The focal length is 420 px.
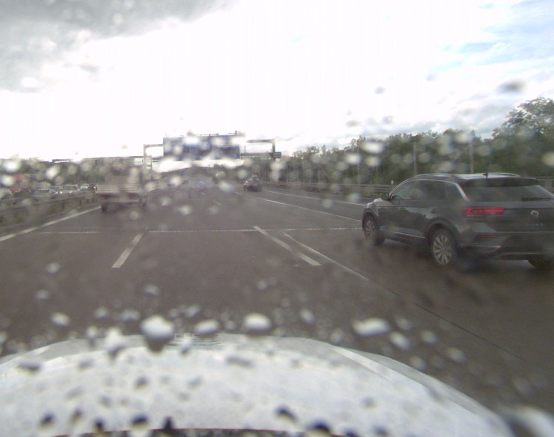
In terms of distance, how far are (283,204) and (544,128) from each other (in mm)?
54749

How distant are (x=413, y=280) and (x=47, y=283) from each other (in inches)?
206

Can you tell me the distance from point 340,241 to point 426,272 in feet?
10.6

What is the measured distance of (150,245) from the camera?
8.96 m

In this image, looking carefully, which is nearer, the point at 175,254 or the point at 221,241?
the point at 175,254

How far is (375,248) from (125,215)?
1141 cm

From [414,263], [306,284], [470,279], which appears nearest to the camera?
[306,284]

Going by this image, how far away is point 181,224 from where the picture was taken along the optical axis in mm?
13455

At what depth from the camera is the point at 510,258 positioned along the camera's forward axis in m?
6.25

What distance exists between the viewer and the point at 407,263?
7710 mm

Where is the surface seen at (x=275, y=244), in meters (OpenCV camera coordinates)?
(-0.13, 0.56, 9.59)

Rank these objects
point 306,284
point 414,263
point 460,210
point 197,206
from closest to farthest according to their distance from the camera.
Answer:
point 306,284, point 460,210, point 414,263, point 197,206

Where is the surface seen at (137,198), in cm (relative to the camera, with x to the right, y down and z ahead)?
(-635, -86, 1802)

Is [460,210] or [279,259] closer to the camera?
[460,210]

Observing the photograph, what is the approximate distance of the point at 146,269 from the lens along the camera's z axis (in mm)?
6666

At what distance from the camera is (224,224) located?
13383 mm

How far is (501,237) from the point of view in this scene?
645 cm

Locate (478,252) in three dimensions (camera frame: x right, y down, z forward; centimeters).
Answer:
(268, 42, 671)

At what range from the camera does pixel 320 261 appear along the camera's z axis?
7688 mm

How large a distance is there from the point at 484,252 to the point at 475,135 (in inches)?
940

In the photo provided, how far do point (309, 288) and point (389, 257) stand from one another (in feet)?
9.10

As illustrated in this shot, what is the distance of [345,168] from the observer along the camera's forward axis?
152 feet

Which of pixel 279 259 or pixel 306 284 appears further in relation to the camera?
pixel 279 259
